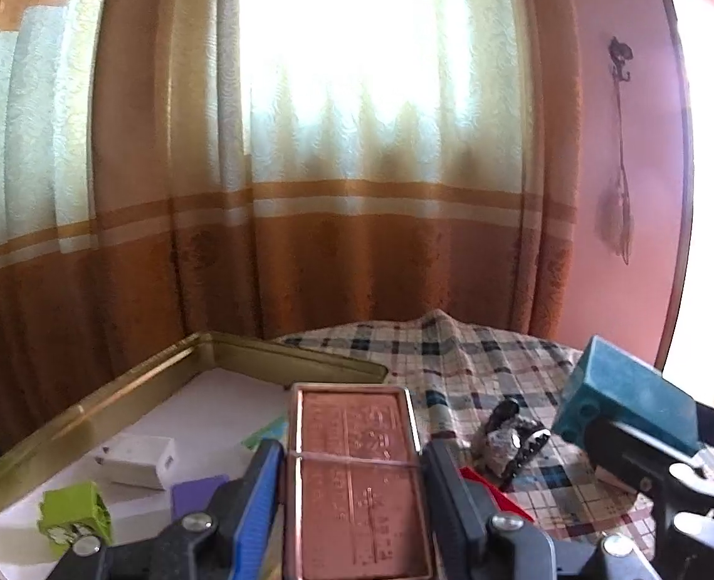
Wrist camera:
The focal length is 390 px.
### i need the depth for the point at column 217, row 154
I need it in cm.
68.3cm

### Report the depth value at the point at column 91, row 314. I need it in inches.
28.5in

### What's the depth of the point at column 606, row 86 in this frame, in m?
0.703m

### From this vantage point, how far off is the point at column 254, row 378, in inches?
13.8in

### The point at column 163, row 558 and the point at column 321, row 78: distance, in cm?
74.7cm

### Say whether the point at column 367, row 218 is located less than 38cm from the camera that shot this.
No

